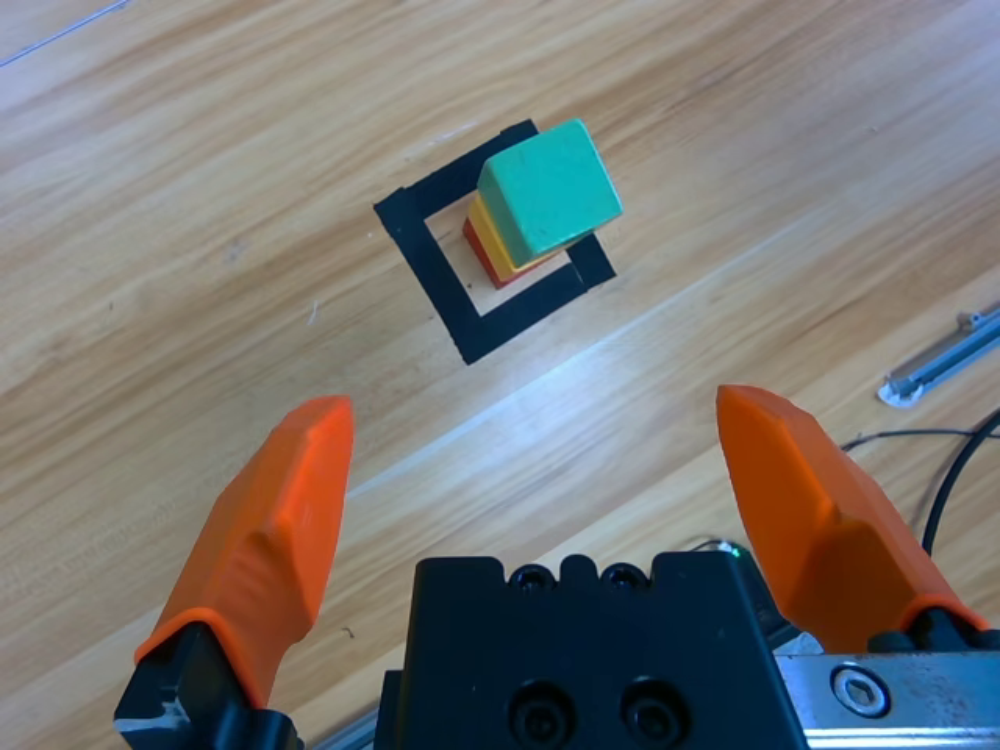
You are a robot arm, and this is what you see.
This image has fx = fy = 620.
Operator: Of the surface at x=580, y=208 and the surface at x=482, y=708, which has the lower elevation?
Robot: The surface at x=580, y=208.
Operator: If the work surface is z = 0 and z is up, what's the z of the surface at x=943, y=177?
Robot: 0 millimetres.
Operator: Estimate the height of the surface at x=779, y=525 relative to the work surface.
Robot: 248 millimetres.
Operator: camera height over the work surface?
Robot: 350 millimetres.
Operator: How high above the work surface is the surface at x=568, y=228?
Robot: 120 millimetres.
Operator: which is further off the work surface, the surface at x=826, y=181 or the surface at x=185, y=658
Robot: The surface at x=185, y=658.
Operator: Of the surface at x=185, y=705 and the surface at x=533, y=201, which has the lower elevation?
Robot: The surface at x=533, y=201.
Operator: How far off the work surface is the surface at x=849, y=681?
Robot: 287 millimetres.
